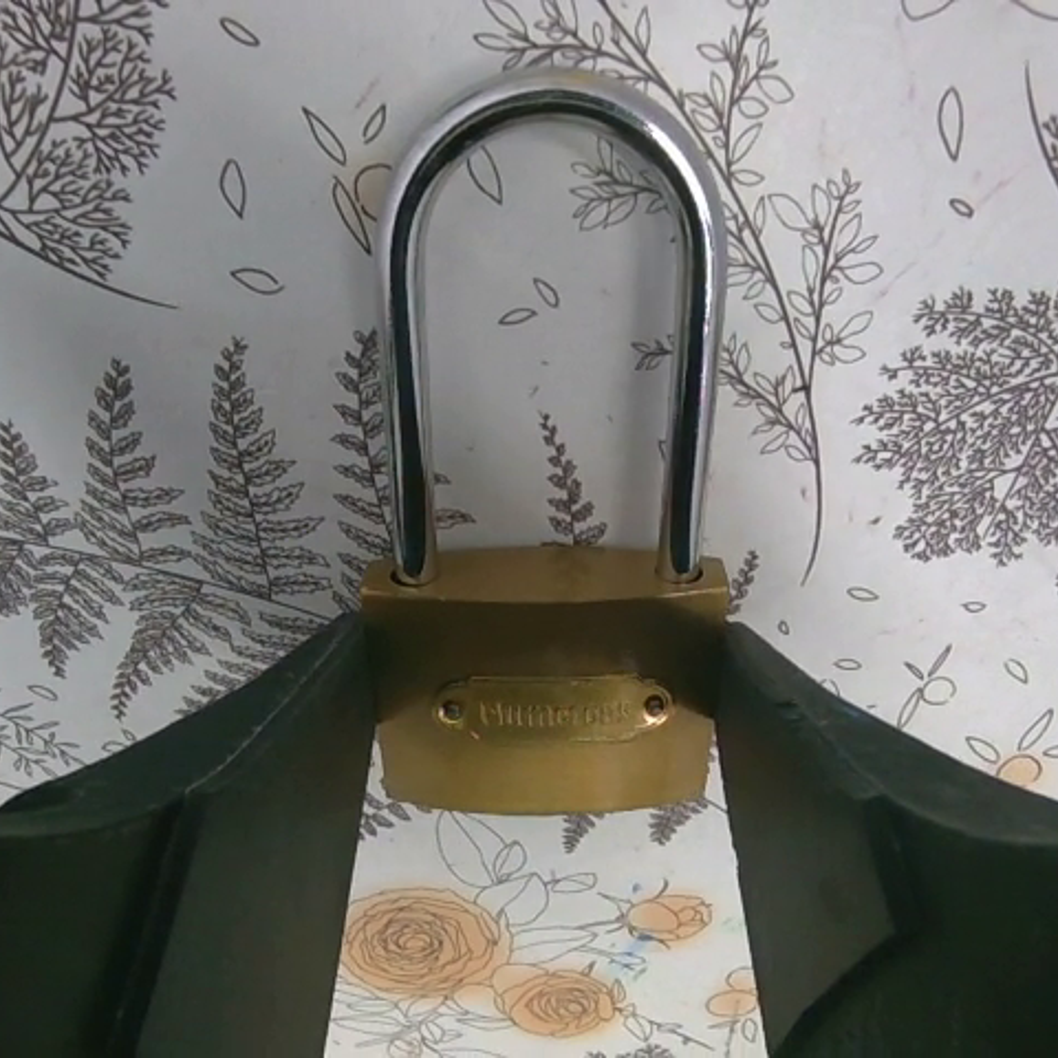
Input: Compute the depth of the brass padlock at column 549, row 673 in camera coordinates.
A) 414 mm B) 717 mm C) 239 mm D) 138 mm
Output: D) 138 mm
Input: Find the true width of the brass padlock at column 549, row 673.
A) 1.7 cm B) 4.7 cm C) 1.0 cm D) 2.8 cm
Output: B) 4.7 cm
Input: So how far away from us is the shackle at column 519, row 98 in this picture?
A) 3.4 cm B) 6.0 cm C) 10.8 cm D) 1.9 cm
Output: C) 10.8 cm
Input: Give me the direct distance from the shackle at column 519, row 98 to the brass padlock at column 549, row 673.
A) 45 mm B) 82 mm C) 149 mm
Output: B) 82 mm
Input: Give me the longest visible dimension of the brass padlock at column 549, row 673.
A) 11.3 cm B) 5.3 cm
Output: A) 11.3 cm
